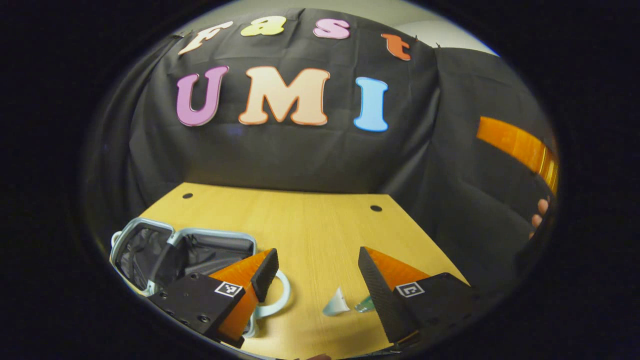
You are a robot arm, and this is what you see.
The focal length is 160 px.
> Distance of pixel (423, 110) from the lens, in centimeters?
61.9 centimeters.
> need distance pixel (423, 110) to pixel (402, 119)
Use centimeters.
17.3 centimeters.
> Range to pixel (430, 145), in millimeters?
699 millimeters.
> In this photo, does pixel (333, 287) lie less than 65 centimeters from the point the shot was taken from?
Yes.
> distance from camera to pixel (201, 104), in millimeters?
448 millimeters.
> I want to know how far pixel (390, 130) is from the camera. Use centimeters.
64.0 centimeters.
